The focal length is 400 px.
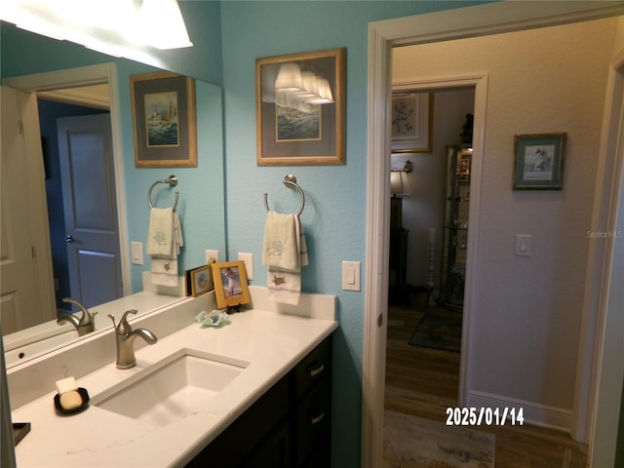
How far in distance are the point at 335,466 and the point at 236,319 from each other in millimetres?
795

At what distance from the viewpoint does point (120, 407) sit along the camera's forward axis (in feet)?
3.85

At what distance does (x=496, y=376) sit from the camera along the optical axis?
8.02ft

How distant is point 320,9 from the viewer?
1.54m

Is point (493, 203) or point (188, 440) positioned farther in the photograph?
point (493, 203)

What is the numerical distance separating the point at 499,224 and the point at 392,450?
1413 mm

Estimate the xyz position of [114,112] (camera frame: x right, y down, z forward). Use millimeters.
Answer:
(-682, -420, 1372)

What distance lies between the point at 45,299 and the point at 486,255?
2.20 m

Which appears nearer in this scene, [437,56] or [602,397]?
[602,397]

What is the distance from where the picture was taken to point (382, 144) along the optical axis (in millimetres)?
1509

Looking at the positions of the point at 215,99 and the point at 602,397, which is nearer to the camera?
the point at 602,397

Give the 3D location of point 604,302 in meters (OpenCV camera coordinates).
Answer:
(1.45, 0.34, 1.98)

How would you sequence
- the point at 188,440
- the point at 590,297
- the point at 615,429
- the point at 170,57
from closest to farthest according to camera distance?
the point at 188,440
the point at 615,429
the point at 170,57
the point at 590,297

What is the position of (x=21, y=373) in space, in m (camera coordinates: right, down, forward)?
(-0.76, 0.37, 1.04)

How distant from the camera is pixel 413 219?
4773mm

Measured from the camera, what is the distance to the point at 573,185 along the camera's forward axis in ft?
7.02

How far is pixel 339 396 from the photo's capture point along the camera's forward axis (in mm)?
1714

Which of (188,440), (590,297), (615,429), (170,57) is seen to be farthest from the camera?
(590,297)

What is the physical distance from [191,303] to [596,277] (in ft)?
6.61

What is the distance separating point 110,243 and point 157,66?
2.20 feet

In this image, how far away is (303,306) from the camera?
1717 millimetres

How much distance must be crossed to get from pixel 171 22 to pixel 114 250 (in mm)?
805

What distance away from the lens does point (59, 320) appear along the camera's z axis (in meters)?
1.21
